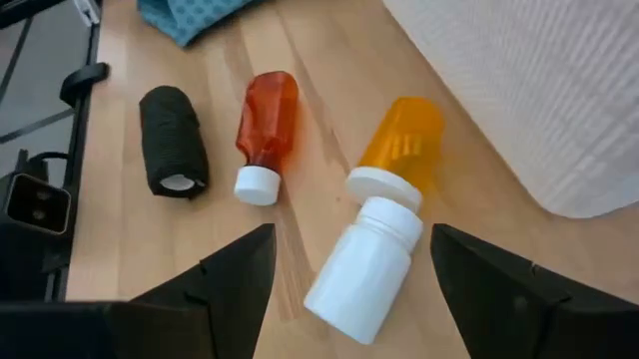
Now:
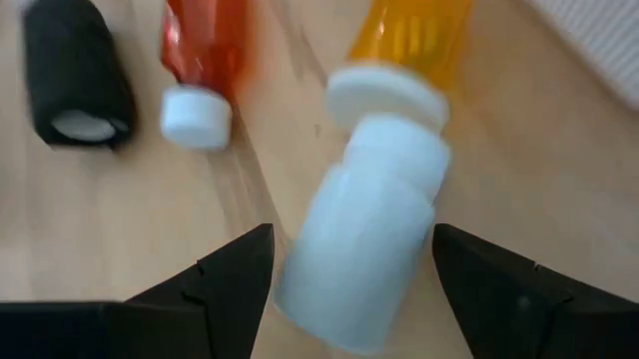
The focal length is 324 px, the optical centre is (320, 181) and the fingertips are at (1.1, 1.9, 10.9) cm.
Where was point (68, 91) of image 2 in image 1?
[175, 160]
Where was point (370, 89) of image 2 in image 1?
[376, 182]
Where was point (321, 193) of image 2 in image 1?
[342, 241]
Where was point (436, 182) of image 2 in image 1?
[414, 244]
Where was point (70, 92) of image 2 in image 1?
[176, 161]
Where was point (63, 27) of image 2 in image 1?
[174, 117]
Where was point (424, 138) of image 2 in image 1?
[405, 215]
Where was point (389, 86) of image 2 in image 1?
[387, 182]
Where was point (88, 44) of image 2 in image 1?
[187, 128]
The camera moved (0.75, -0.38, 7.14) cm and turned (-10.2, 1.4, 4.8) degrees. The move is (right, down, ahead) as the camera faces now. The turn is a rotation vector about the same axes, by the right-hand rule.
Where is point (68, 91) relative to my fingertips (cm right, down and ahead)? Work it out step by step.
In image 1: (175, 160)
Lens distortion: small
Corrected for the turn = (175, 160) rotated by (10.2, -1.4, -4.8) degrees = (158, 113)
Shift in x = 158 - 68 = 90 px
Pixels from centre = 158 - 320 = -162 px
Depth = (focal length * move right - pixels from centre * move ahead) / shift = (324 * 0.75 - (-162) * 7.14) / 90 = (243 - (-1156.68)) / 90 = 1399.68 / 90 = 15.6 cm
Right of the camera ~ -12.3 cm
Down from the camera ~ -4.4 cm
Offset = (right, down, depth) - fingertips = (-12.3, -4.4, 15.6) - (1.1, 1.9, 10.9) = (-13.4, -6.3, 4.7) cm
Between the fingers? no
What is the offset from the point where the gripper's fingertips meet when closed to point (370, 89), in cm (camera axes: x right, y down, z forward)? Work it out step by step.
In image 1: (376, 182)
Lens distortion: small
Corrected for the turn = (376, 182) rotated by (10.2, -1.4, -4.8) degrees = (366, 119)
Shift in y = 119 - 89 = 30 px
Pixels from centre = 119 - 181 = -62 px
Depth = (focal length * move down - pixels from centre * move ahead) / shift = (324 * (-0.38) - (-62) * 7.14) / 30 = (-123.12 - (-442.68)) / 30 = 319.56 / 30 = 10.7 cm
Right of the camera = (x - centre x) * depth / focal length = (370 - 320) * 10.7 / 324 = 1.7 cm
Down from the camera = (y - centre y) * depth / focal length = (89 - 181) * 10.7 / 324 = -3.0 cm
Offset = (right, down, depth) - fingertips = (1.7, -3.0, 10.7) - (1.1, 1.9, 10.9) = (0.6, -4.9, -0.2) cm
Between the fingers? no
